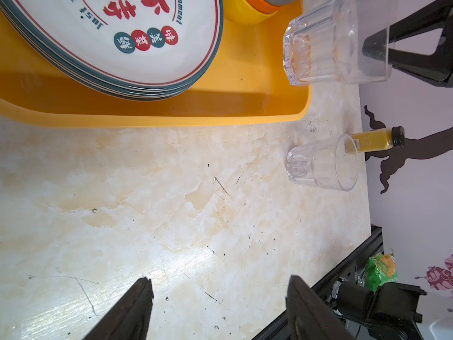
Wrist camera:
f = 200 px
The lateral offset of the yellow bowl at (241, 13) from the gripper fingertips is 3 centimetres right.
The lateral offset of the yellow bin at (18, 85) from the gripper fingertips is 16 centimetres left.
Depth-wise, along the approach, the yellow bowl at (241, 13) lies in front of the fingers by 25 centimetres.
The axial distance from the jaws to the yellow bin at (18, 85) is 12 centimetres.
